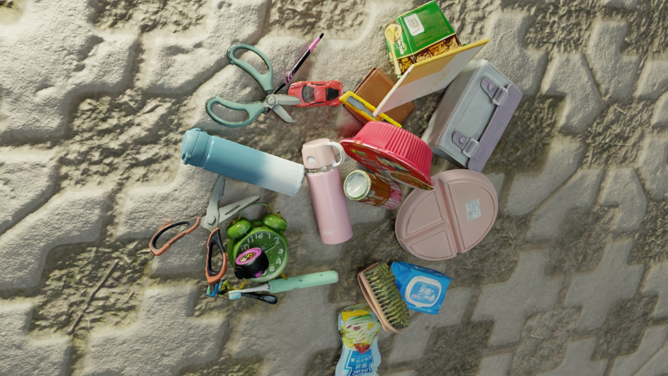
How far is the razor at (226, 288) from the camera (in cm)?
93.2
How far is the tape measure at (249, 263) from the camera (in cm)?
84.7
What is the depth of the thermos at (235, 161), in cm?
85.9
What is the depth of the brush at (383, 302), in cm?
98.6
